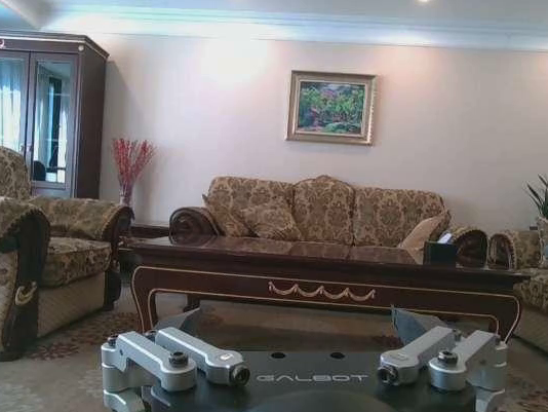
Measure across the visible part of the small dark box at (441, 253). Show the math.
Real size ≈ 14.8 cm
Opposite edges: (423, 252), (456, 255)
Size in pixels = √((456 − 423)² + (255 − 252)²) = 33 px
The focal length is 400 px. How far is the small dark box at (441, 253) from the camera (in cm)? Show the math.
Depth = focal length × real size / size in pixels = 400 × 14.8 / 33 = 179.4 cm
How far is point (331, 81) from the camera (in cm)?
371.4
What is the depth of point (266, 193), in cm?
348.2
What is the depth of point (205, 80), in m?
3.790
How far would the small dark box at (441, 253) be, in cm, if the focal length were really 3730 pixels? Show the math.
Depth = focal length × real size / size in pixels = 3730 × 14.8 / 33 = 1672.8 cm
